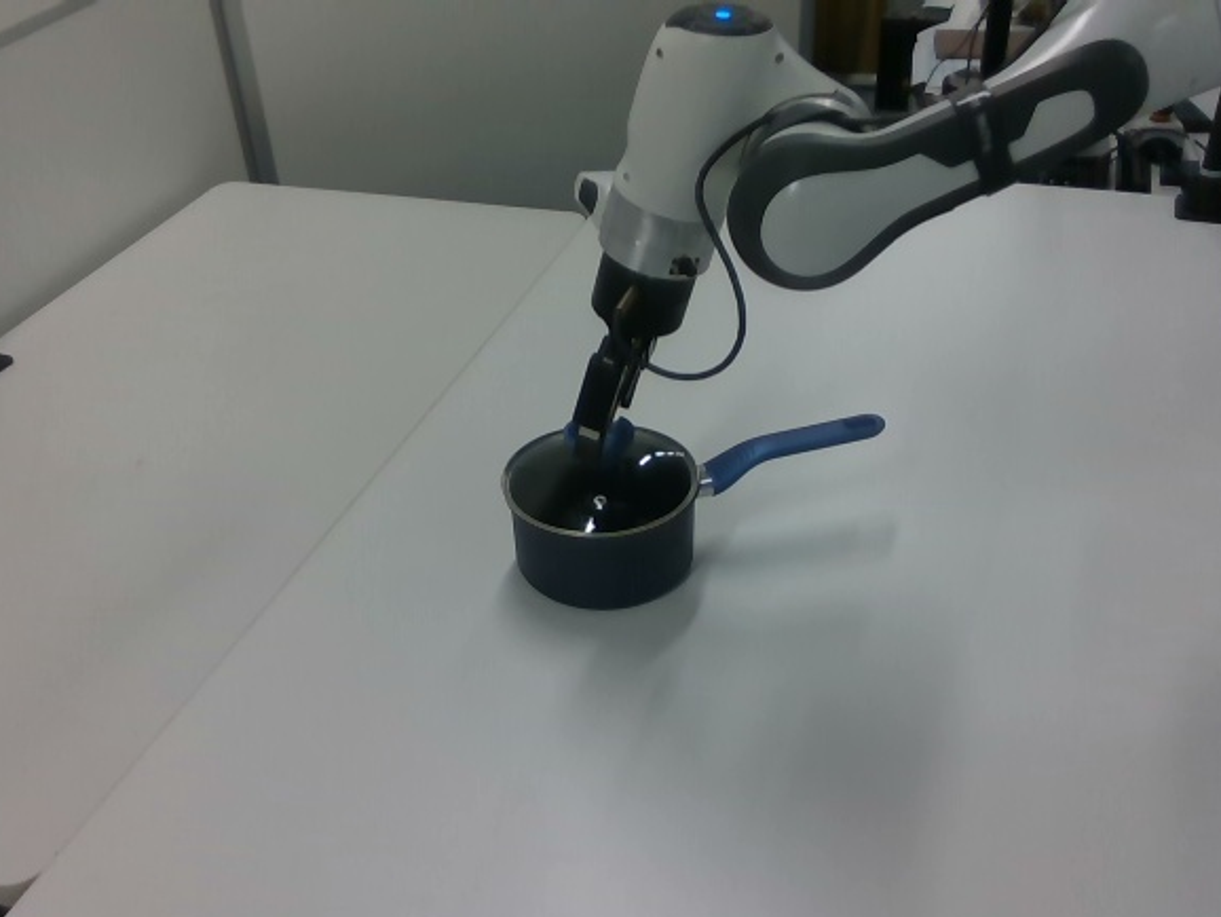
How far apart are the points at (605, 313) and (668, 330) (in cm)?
5.0
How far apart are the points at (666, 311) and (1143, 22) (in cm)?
36.2
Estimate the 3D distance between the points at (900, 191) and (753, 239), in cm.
9.5
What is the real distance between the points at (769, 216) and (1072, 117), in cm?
18.6
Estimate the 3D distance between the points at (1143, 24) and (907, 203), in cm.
16.7
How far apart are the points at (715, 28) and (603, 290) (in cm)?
20.9
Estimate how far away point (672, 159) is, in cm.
88.0
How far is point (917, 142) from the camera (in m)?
0.782
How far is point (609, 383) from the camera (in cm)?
96.3
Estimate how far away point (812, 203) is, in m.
0.796
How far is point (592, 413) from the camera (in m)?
0.996
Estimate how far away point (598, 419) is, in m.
0.979
